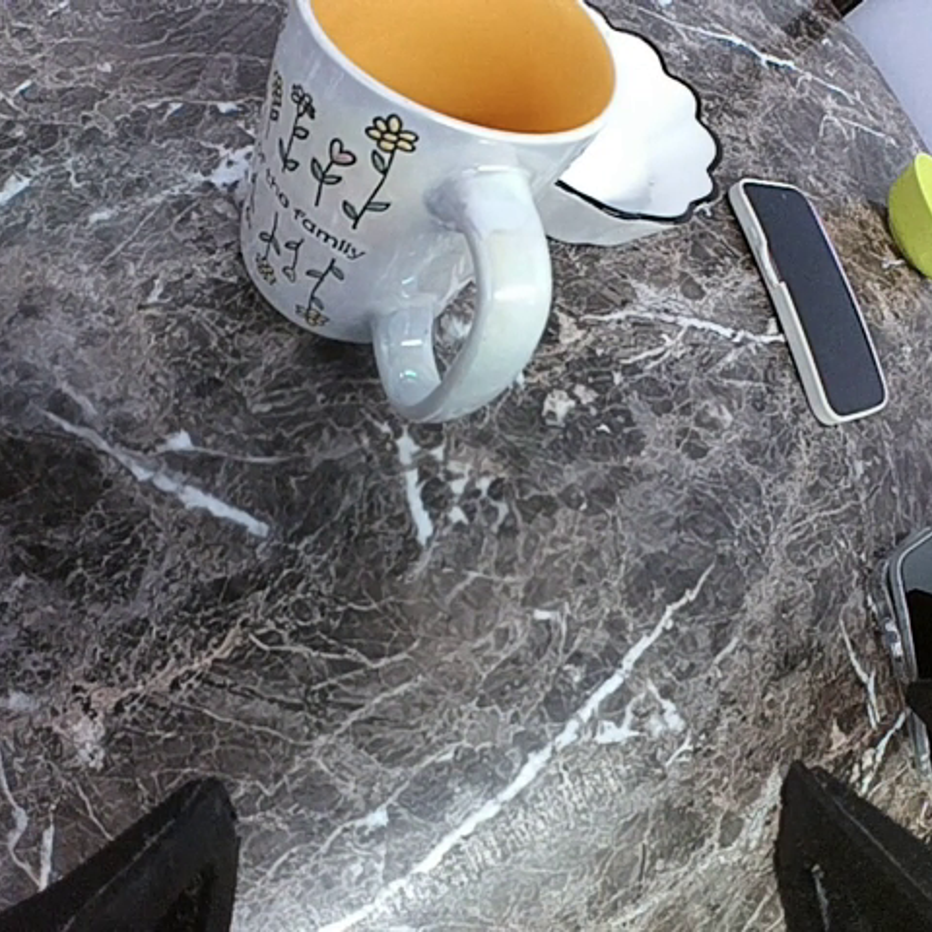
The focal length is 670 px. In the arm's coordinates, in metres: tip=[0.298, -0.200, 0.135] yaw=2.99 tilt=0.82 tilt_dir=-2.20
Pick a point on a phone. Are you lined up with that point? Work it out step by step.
Phone: at (800, 266)
Going straight down, the gripper lands at: (337, 736)
Offset right in the picture: about 0.246 m
Offset up in the picture: about 0.234 m
Picture right, in the arm's axes = (cos(yaw), sin(yaw)) = (cos(2.99), sin(2.99)) = (-0.989, 0.151)
Picture up, in the arm's axes = (-sin(yaw), cos(yaw)) = (-0.151, -0.989)
Move = offset right * picture right + offset up * picture up = 0.246 * (-0.989, 0.151) + 0.234 * (-0.151, -0.989) = (-0.279, -0.194) m
Target = tip + move = (0.298, -0.200) + (-0.279, -0.194) = (0.019, -0.394) m
Length of the move = sqrt((-0.279)^2 + (-0.194)^2) = 0.340 m
Lined up (within 0.02 m)? 0.340 >= 0.02, so no
